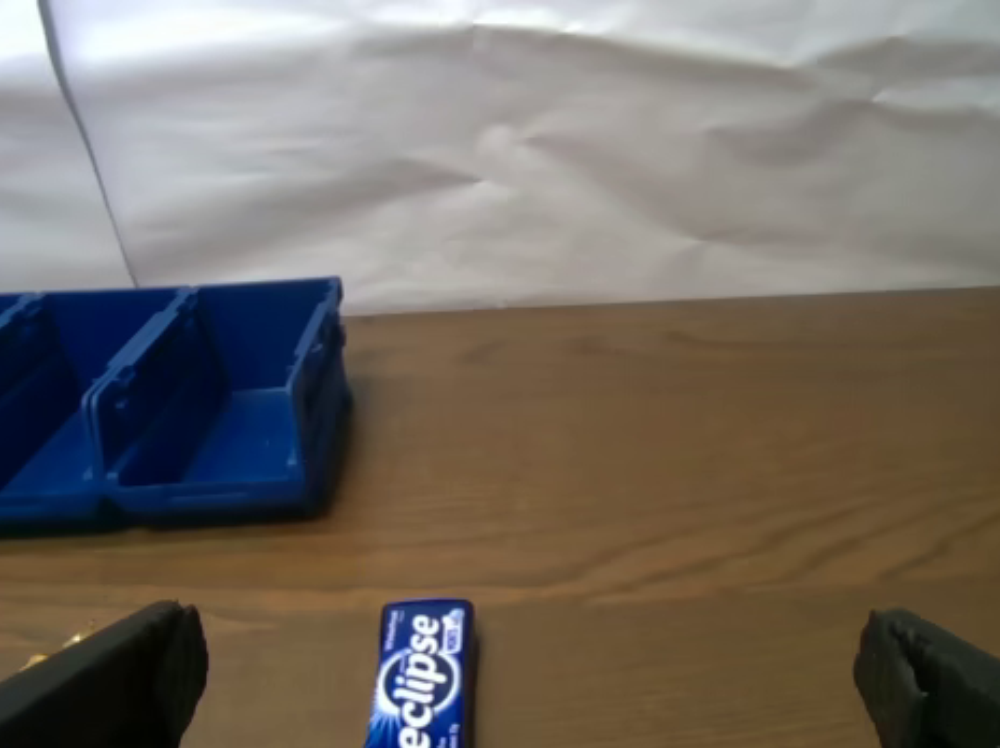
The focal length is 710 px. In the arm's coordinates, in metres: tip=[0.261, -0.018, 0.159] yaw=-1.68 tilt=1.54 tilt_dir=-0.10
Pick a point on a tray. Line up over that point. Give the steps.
Tray: at (115, 420)
Going straight down, the gripper lands: below the picture
Gap right in the picture ~ -0.219 m
Gap up in the picture ~ 0.221 m
Picture right, in the arm's axes = (cos(yaw), sin(yaw)) = (cos(-1.68), sin(-1.68)) = (-0.109, -0.994)
Picture up, in the arm's axes = (-sin(yaw), cos(yaw)) = (0.994, -0.109)
Move = gap right * picture right + gap up * picture up = -0.219 * (-0.109, -0.994) + 0.221 * (0.994, -0.109) = (0.244, 0.194) m
Target = tip + move = (0.261, -0.018) + (0.244, 0.194) = (0.505, 0.176) m
Distance to move = sqrt(0.244**2 + 0.194**2) = 0.312 m
Lined up before the move (within 0.02 m)? 0.312 >= 0.02, so no
